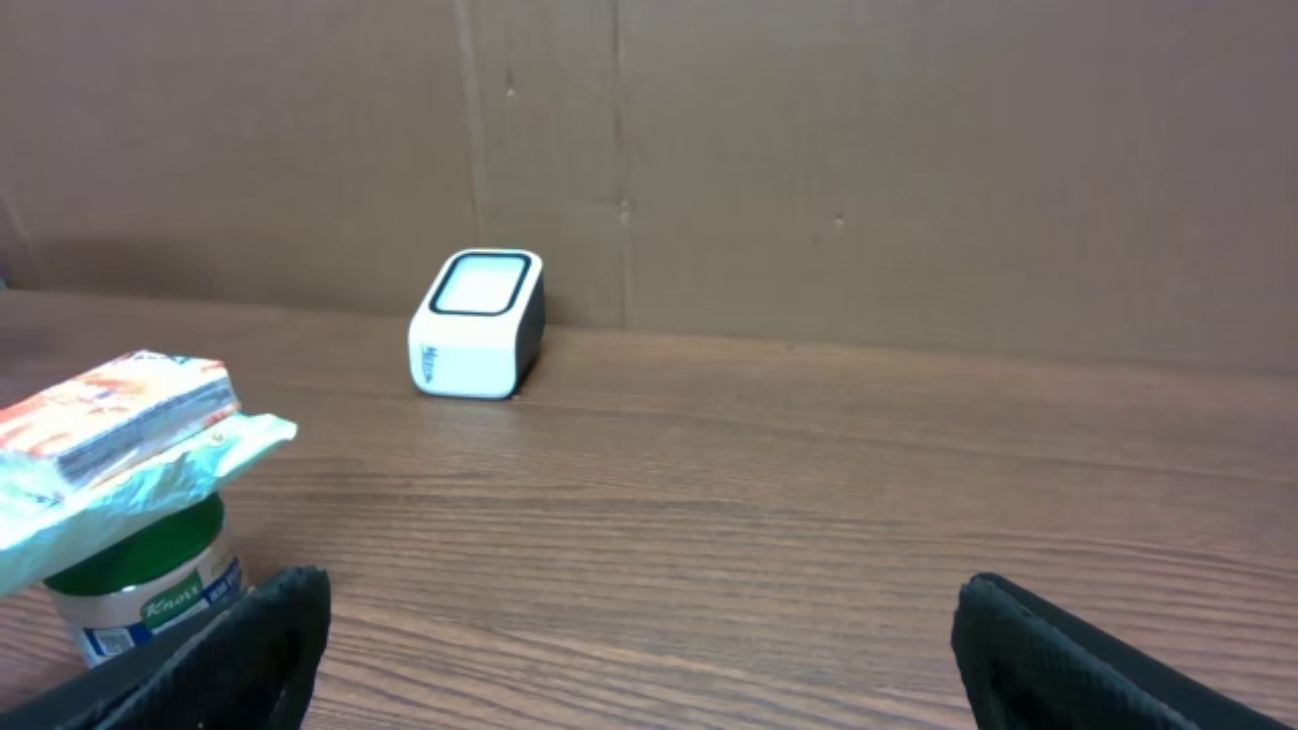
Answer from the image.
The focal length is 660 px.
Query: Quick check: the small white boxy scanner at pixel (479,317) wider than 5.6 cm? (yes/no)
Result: yes
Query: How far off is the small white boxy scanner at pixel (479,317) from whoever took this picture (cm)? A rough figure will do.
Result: 52 cm
